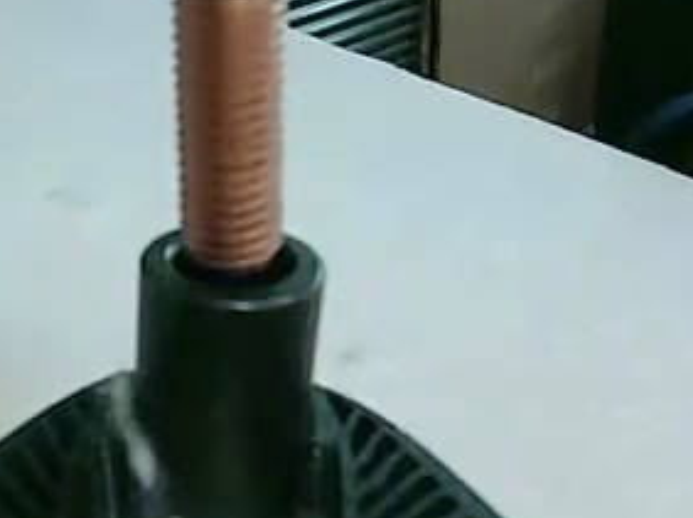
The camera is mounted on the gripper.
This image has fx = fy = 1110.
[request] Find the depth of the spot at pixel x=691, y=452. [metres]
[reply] Looks like 0.32 m.
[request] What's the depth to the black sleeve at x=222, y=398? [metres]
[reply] I'd estimate 0.12 m.
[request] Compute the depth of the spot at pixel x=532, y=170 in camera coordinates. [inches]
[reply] It's about 18 in away.
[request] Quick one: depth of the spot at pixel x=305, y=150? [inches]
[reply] About 18 in from the camera.
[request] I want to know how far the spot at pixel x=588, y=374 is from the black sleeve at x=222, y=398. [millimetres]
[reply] About 248 mm apart.
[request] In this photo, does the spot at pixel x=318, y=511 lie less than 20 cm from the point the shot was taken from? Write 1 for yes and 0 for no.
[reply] 1
